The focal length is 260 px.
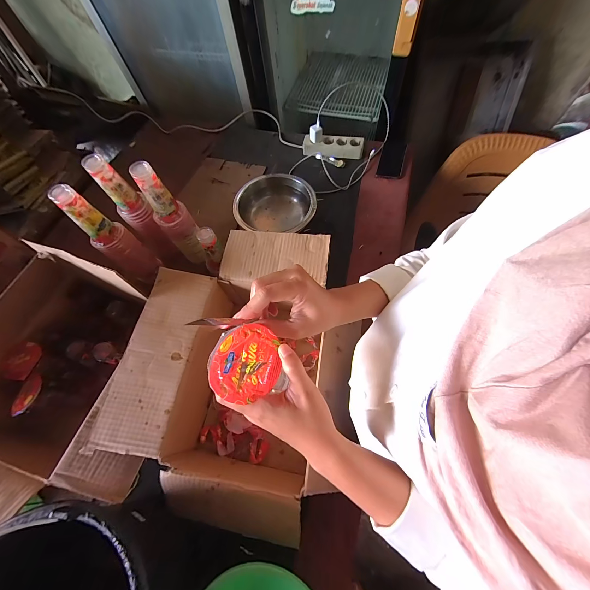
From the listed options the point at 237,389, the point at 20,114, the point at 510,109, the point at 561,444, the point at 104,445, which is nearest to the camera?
the point at 561,444

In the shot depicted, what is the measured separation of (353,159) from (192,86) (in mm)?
724

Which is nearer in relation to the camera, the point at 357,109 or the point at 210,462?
the point at 210,462

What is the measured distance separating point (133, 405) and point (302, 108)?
1.187m

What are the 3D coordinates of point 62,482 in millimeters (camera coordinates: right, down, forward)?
(-370, 298, 406)

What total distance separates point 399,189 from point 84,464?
97.8 cm

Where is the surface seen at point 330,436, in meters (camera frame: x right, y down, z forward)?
(0.032, 0.130, 0.234)

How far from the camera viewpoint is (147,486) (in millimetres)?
491

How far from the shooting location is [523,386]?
0.477 feet

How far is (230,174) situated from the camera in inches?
33.61

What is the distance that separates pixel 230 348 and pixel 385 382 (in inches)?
6.90

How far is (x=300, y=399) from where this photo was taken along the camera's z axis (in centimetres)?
23.3

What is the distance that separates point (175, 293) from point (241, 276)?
5.40 inches

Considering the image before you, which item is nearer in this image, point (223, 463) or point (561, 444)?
point (561, 444)

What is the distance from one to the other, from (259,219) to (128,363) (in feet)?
1.556

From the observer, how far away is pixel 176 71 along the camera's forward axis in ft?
3.233

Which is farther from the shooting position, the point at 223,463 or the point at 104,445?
the point at 223,463

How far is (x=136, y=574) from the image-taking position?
282mm

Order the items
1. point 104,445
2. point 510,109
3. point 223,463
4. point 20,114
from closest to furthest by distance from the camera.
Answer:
point 104,445 → point 223,463 → point 20,114 → point 510,109

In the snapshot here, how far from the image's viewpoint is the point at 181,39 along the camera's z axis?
0.886 m

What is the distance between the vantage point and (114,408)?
43.0cm

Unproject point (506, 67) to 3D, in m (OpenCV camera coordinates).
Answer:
(0.915, -0.984, 1.103)

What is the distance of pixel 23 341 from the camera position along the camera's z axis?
1.684 ft
